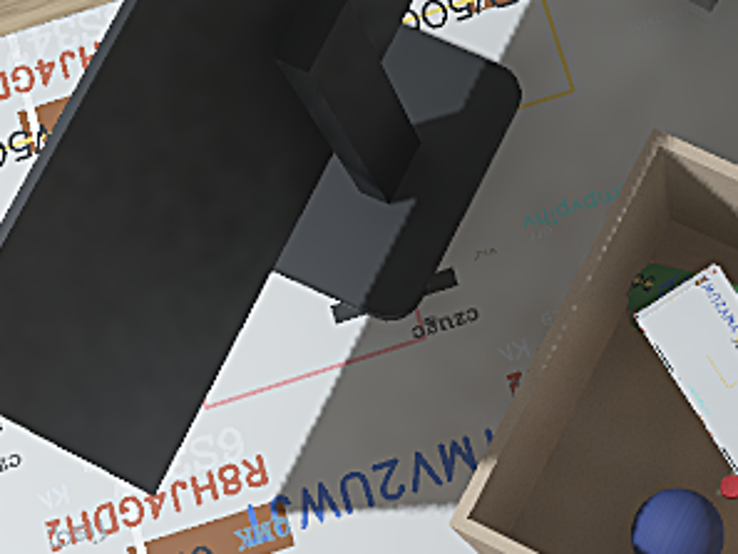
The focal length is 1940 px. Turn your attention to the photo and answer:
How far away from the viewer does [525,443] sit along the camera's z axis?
1.320 metres

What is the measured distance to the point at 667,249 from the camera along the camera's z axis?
1.447 m

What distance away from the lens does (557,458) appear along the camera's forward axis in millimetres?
1421

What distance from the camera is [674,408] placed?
1.413m

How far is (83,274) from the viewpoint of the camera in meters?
1.130

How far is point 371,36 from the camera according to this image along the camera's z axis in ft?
4.557

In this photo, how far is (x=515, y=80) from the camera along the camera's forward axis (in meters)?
1.500

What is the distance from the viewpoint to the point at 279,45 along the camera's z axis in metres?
1.249

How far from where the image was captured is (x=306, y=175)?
1386mm
